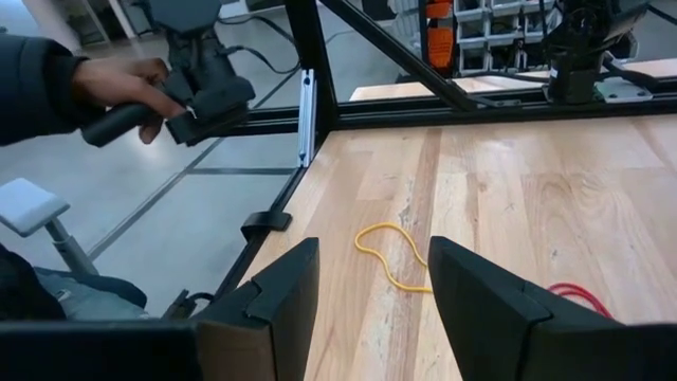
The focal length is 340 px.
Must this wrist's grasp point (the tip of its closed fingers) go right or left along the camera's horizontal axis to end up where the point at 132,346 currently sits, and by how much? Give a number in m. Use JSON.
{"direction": "left", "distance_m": 0.032}

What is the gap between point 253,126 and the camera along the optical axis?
634mm

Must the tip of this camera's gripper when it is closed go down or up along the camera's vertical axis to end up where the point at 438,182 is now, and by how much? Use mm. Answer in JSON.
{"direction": "up", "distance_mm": 30}

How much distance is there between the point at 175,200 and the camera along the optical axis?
212.5 cm

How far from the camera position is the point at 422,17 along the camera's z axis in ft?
7.42

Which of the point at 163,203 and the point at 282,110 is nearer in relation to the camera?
the point at 282,110

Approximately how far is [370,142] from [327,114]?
0.09 m

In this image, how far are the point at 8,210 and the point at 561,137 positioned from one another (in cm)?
86.8

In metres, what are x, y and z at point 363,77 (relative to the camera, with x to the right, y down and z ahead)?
(0.205, -1.004, 3.011)

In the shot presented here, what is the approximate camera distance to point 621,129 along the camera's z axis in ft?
1.40

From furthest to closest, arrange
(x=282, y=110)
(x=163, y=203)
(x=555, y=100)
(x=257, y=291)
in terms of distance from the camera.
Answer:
(x=163, y=203) > (x=282, y=110) > (x=555, y=100) > (x=257, y=291)

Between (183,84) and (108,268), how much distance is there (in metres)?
1.79

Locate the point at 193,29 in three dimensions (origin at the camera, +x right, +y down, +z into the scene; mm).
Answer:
(-144, -159, 332)

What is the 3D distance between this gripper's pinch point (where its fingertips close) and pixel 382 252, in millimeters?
244

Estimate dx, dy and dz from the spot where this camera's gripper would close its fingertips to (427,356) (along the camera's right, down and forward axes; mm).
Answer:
(55, 104, 146)

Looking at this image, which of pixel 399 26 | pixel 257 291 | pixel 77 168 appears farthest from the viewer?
pixel 77 168

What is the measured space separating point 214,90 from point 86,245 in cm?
212.3

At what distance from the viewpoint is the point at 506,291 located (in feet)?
0.23

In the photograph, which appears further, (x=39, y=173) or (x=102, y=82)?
(x=39, y=173)

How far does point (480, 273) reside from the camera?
0.08 metres

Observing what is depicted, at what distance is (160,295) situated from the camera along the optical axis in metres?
1.51

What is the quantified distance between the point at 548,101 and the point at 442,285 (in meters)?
0.49

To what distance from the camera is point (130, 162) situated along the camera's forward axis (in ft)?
9.03

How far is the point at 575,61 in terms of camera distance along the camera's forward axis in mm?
431

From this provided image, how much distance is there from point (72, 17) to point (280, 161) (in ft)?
15.15

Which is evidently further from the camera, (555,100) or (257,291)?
(555,100)

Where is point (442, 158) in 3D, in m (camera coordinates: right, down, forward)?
(0.137, -0.045, 0.456)
